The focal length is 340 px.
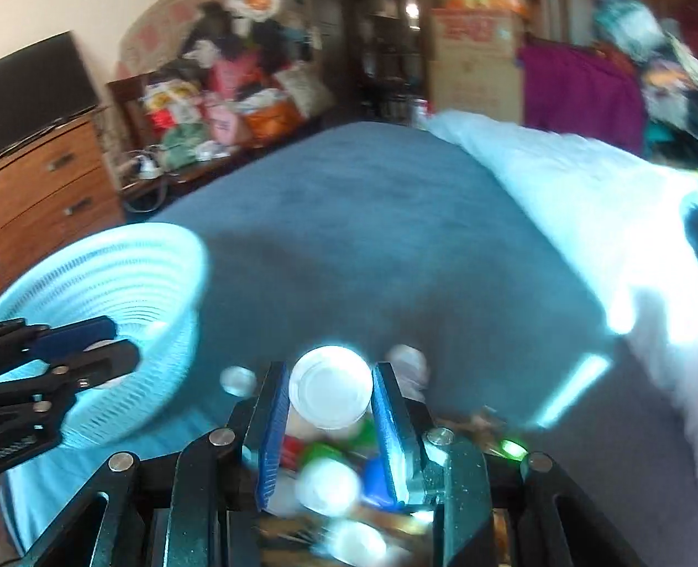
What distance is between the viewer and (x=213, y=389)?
315 millimetres

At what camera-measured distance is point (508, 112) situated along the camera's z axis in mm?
1190

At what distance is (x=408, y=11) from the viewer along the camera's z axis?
100.73 inches

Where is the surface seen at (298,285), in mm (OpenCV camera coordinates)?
(-67, 3, 453)

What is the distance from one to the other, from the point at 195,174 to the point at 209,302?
1.081m

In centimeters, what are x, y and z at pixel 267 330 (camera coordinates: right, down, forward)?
(-9.5, 5.5, 38.8)

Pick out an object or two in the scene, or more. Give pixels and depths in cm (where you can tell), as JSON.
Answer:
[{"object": "basket", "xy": [121, 270], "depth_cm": 40.6}, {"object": "white round cap", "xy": [331, 394], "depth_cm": 10.9}, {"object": "wooden dresser", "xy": [27, 198]}]

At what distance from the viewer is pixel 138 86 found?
118.2 cm

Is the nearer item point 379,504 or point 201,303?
point 379,504

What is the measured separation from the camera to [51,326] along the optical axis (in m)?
0.350

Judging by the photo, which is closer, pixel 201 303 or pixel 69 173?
pixel 201 303

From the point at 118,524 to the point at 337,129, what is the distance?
1242 millimetres

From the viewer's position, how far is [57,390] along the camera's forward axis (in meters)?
0.099

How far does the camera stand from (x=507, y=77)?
44.30 inches

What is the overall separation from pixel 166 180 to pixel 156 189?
0.058 meters

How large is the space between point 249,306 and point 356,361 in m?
0.334

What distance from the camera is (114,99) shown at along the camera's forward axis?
112.2 centimetres

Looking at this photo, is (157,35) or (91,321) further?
(157,35)
